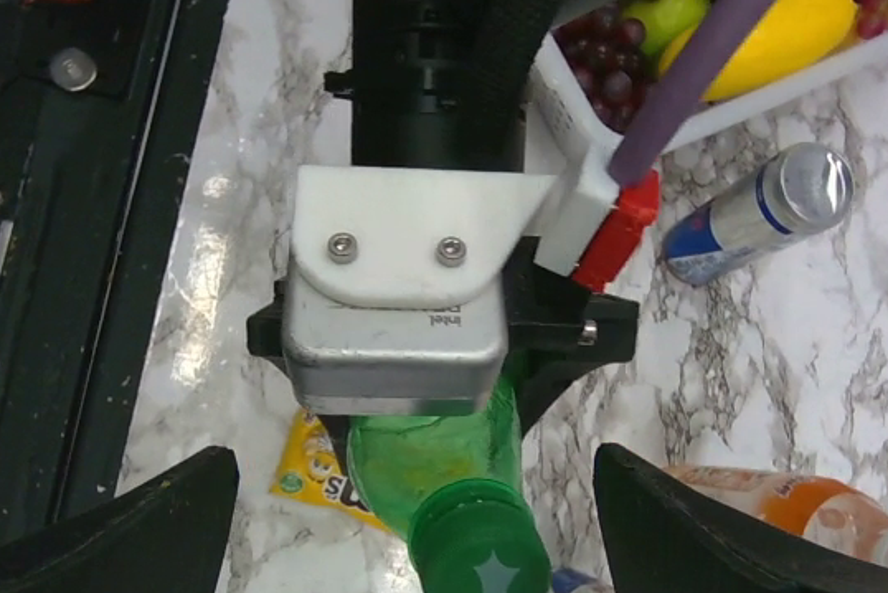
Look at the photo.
[request] If depth keying removed only the more distant of the dark green cap located at [479, 559] and the orange bottle located at [821, 509], would the orange bottle located at [821, 509] stay in the picture?
[reply] No
[request] If x were measured rightward from the left edge, which of the orange bottle located at [821, 509] and the image centre would have the higher x, the object or the centre?
[reply] The object
[request] Suppose a light puff of air blows the dark green cap located at [479, 559] slightly toward the camera's right. Do the dark green cap located at [479, 559] and the orange bottle located at [821, 509] end up further apart or closer together?
[reply] Closer together
[request] A laser rangefinder at the camera fires one pulse that strikes both the orange bottle located at [821, 509] and the green bottle located at [439, 479]. Does the reflection off the orange bottle located at [821, 509] come back earlier?
[reply] No
